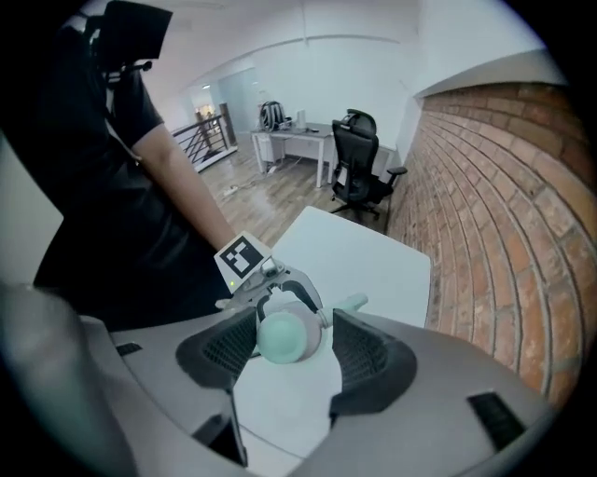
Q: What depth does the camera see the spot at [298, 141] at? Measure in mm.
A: 2367 millimetres.
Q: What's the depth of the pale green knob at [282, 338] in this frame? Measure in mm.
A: 92 millimetres.
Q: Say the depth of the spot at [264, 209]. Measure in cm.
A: 183 centimetres.
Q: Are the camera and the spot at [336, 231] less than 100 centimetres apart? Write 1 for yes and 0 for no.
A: 1
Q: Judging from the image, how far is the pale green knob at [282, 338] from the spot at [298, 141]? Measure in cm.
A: 305 centimetres.
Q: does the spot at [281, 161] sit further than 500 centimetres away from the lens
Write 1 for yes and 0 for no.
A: 0
